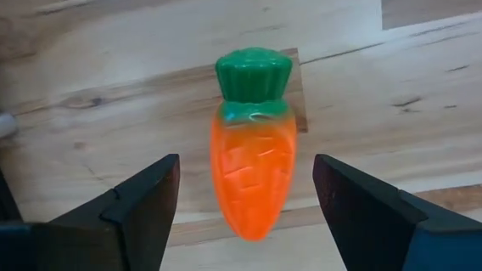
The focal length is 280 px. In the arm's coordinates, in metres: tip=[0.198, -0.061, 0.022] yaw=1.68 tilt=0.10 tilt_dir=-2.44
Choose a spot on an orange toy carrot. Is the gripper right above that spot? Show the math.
Orange toy carrot: pixel (255, 132)
Spot straight below the gripper: (252, 153)
Offset right in the picture ≈ 0.001 m
Offset up in the picture ≈ 0.010 m
Picture right, in the arm's axes = (cos(yaw), sin(yaw)) = (cos(1.68), sin(1.68)) = (-0.109, 0.994)
Picture up, in the arm's axes = (-sin(yaw), cos(yaw)) = (-0.994, -0.109)
Move = offset right × picture right + offset up × picture up = 0.001 × (-0.109, 0.994) + 0.010 × (-0.994, -0.109) = (-0.010, 0.000) m
Goal = tip + move = (0.198, -0.061) + (-0.010, 0.000) = (0.188, -0.061) m
Distance to move = √((-0.010)² + 0.000²) = 0.010 m
Lined up (within 0.02 m)? 0.010 < 0.02, so yes
